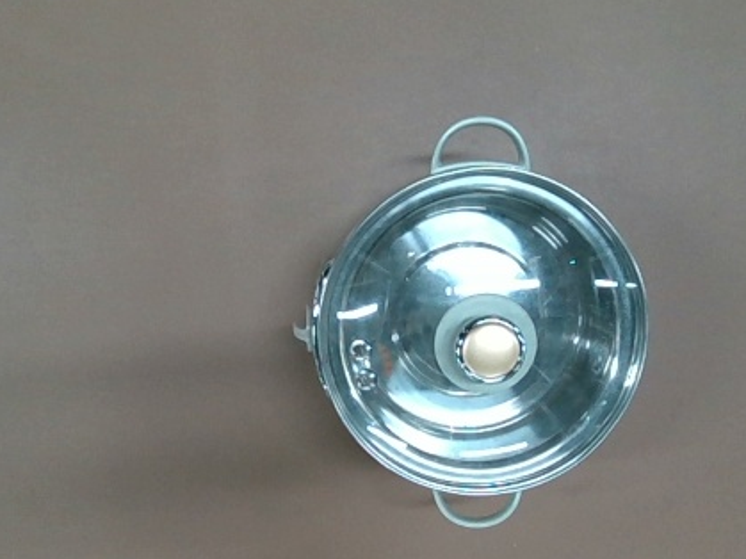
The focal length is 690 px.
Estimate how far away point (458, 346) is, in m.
0.465
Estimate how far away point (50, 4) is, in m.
0.578
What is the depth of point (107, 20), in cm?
58.1
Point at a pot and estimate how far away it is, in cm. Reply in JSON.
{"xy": [481, 348], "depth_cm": 45.7}
